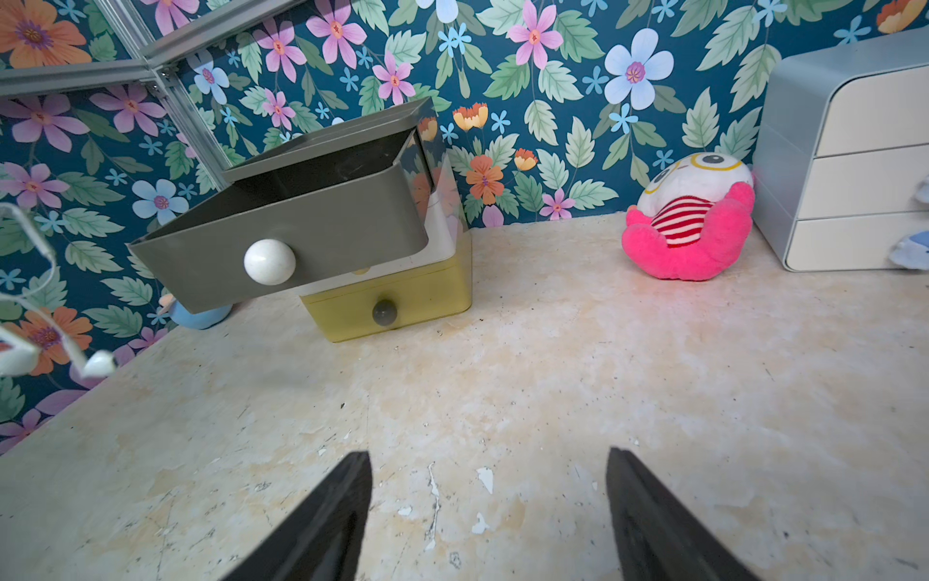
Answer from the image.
1. Which is closer to your fingertips, the round pale knob located at 269,255 or the drawer located at 856,184? Tell me briefly.
The round pale knob, it's closer.
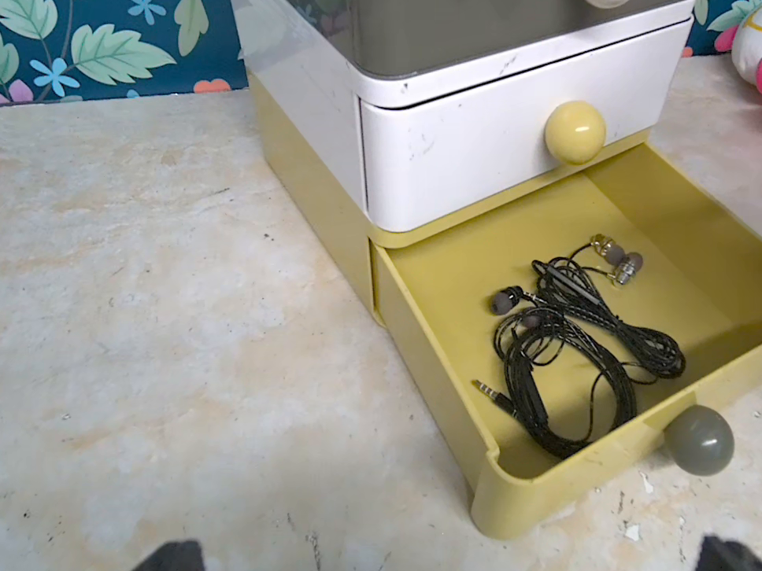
2. Which is closer to your fingertips, the bottom drawer located at 718,290 or the white drawer located at 450,149? Tell me briefly.
The white drawer, it's closer.
